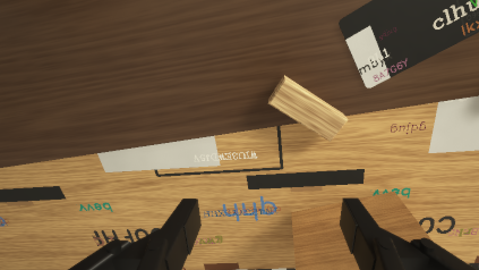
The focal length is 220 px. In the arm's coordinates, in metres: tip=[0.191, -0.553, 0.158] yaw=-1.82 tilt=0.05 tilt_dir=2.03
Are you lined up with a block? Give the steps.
Block: at (307, 109)
Spot straight below the gripper: (273, 141)
Gap right in the image ≈ 0.024 m
Gap up in the image ≈ 0.034 m
Image right, in the arm's axes = (cos(yaw), sin(yaw)) = (cos(-1.82), sin(-1.82)) = (-0.247, -0.969)
Image up, in the arm's axes = (-sin(yaw), cos(yaw)) = (0.969, -0.247)
Move = gap right × image right + gap up × image up = 0.024 × (-0.247, -0.969) + 0.034 × (0.969, -0.247) = (0.027, -0.032) m
Goal = tip + move = (0.191, -0.553) + (0.027, -0.032) = (0.218, -0.585) m
Length of the move = √(0.027² + (-0.032)²) = 0.042 m
Lined up (within 0.02 m)? 0.042 ≥ 0.02, so no
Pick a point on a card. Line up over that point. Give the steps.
Card: at (418, 17)
Spot straight below the gripper: (273, 141)
Gap right in the image ≈ 0.096 m
Gap up in the image ≈ 0.093 m
Image right, in the arm's axes = (cos(yaw), sin(yaw)) = (cos(-1.82), sin(-1.82)) = (-0.247, -0.969)
Image up, in the arm's axes = (-sin(yaw), cos(yaw)) = (0.969, -0.247)
Move = gap right × image right + gap up × image up = 0.096 × (-0.247, -0.969) + 0.093 × (0.969, -0.247) = (0.066, -0.116) m
Goal = tip + move = (0.191, -0.553) + (0.066, -0.116) = (0.257, -0.669) m
Length of the move = √(0.066² + (-0.116)²) = 0.133 m
Lined up to begin with (within 0.02 m)? 0.133 ≥ 0.02, so no
